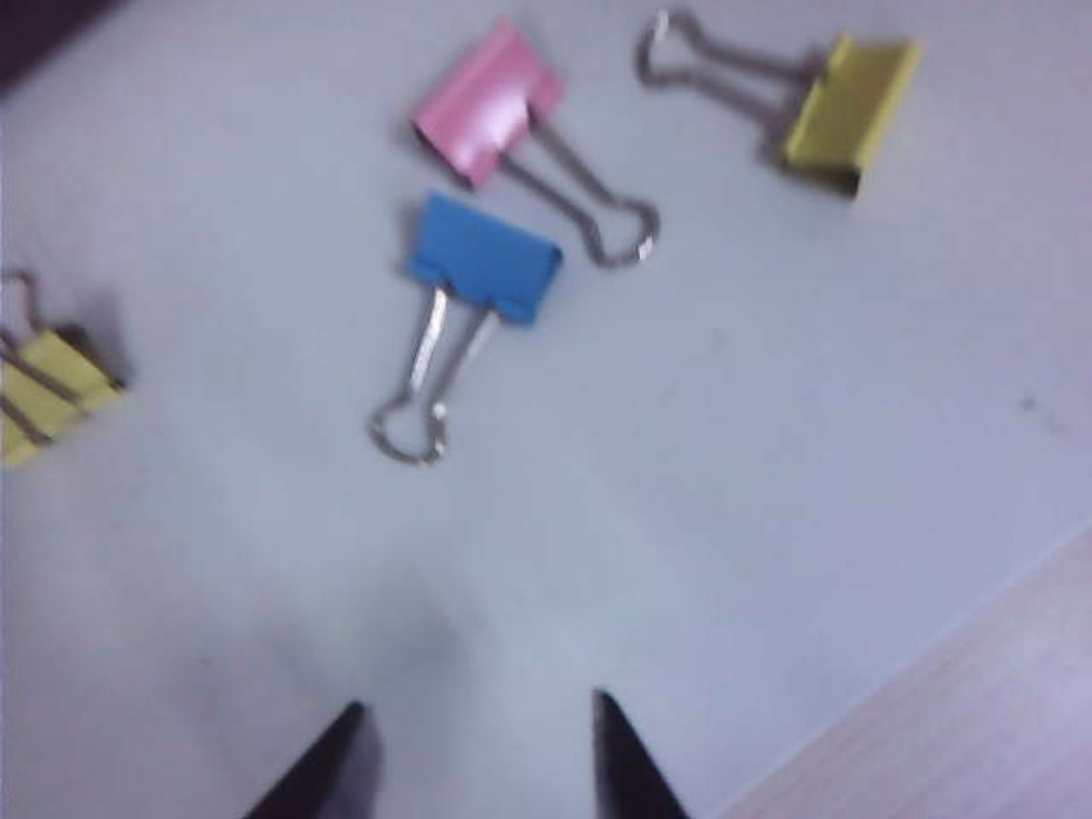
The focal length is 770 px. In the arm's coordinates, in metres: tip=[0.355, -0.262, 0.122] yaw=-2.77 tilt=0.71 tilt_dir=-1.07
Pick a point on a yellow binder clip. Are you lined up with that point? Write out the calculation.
Yellow binder clip: at (58, 383)
Where the gripper would land if lowered straight down: (535, 672)
Gap right in the image ≈ -0.089 m
Gap up in the image ≈ 0.051 m
Image right, in the arm's axes = (cos(yaw), sin(yaw)) = (cos(-2.77), sin(-2.77)) = (-0.932, -0.363)
Image up, in the arm's axes = (-sin(yaw), cos(yaw)) = (0.363, -0.932)
Move = gap right × image right + gap up × image up = -0.089 × (-0.932, -0.363) + 0.051 × (0.363, -0.932) = (0.101, -0.015) m
Goal = tip + move = (0.355, -0.262) + (0.101, -0.015) = (0.456, -0.277) m
Distance to move = √(0.101² + (-0.015)²) = 0.102 m
Lined up (within 0.02 m)? 0.102 ≥ 0.02, so no
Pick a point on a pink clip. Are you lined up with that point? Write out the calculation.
Pink clip: at (480, 111)
Where the gripper would land if lowered straight down: (535, 672)
Gap right in the image ≈ -0.010 m
Gap up in the image ≈ 0.101 m
Image right, in the arm's axes = (cos(yaw), sin(yaw)) = (cos(-2.77), sin(-2.77)) = (-0.932, -0.363)
Image up, in the arm's axes = (-sin(yaw), cos(yaw)) = (0.363, -0.932)
Move = gap right × image right + gap up × image up = -0.010 × (-0.932, -0.363) + 0.101 × (0.363, -0.932) = (0.046, -0.091) m
Goal = tip + move = (0.355, -0.262) + (0.046, -0.091) = (0.401, -0.353) m
Distance to move = √(0.046² + (-0.091)²) = 0.102 m
Lined up (within 0.02 m)? 0.102 ≥ 0.02, so no
